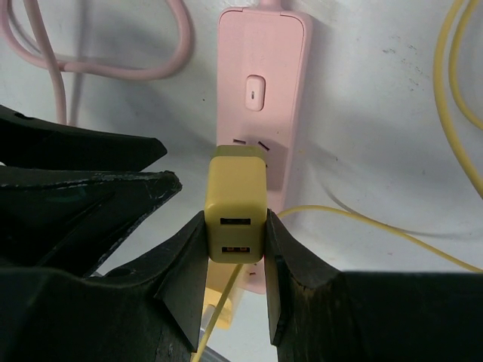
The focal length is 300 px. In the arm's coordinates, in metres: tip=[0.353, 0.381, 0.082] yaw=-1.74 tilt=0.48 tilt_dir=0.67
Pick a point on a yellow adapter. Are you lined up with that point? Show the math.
Yellow adapter: pixel (235, 204)
Where the gripper would land: (236, 216)
Offset right in the image ≈ 0.009 m
Offset up in the image ≈ 0.023 m
Image right, in the arm's axes = (cos(yaw), sin(yaw)) = (cos(-1.74), sin(-1.74)) = (-0.168, -0.986)
Image up, in the arm's axes = (-sin(yaw), cos(yaw)) = (0.986, -0.168)
Move = offset right × image right + offset up × image up = 0.009 × (-0.168, -0.986) + 0.023 × (0.986, -0.168) = (0.021, -0.013) m
Goal = tip + move = (0.353, 0.381) + (0.021, -0.013) = (0.374, 0.368) m
Distance to move = √(0.021² + (-0.013)²) = 0.025 m
Lined up (within 0.02 m)? 0.025 ≥ 0.02, so no
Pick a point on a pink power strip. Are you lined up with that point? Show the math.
Pink power strip: pixel (264, 41)
Where the gripper would land: (236, 216)
Offset right in the image ≈ 0.001 m
Offset up in the image ≈ 0.076 m
Image right, in the arm's axes = (cos(yaw), sin(yaw)) = (cos(-1.74), sin(-1.74)) = (-0.168, -0.986)
Image up, in the arm's axes = (-sin(yaw), cos(yaw)) = (0.986, -0.168)
Move = offset right × image right + offset up × image up = 0.001 × (-0.168, -0.986) + 0.076 × (0.986, -0.168) = (0.075, -0.014) m
Goal = tip + move = (0.353, 0.381) + (0.075, -0.014) = (0.428, 0.367) m
Distance to move = √(0.075² + (-0.014)²) = 0.076 m
Lined up (within 0.02 m)? 0.076 ≥ 0.02, so no
